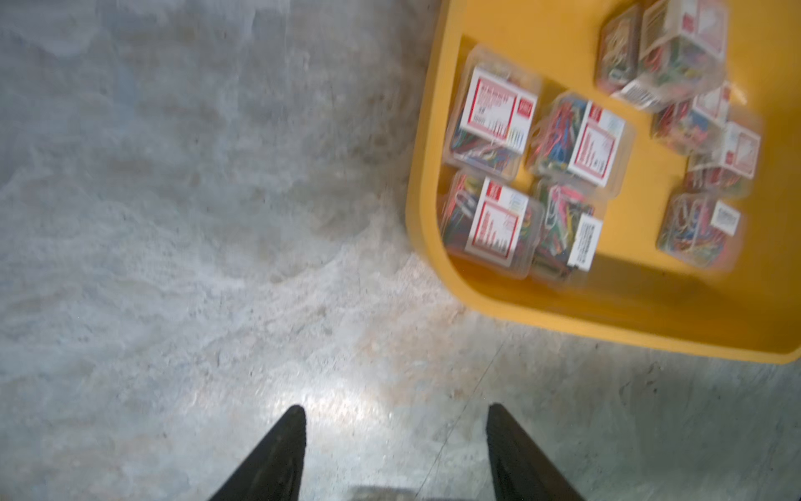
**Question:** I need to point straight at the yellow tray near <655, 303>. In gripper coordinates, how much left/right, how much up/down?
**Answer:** 0.245 m to the right, then 0.069 m down

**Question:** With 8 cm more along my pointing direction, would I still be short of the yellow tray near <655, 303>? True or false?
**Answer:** true

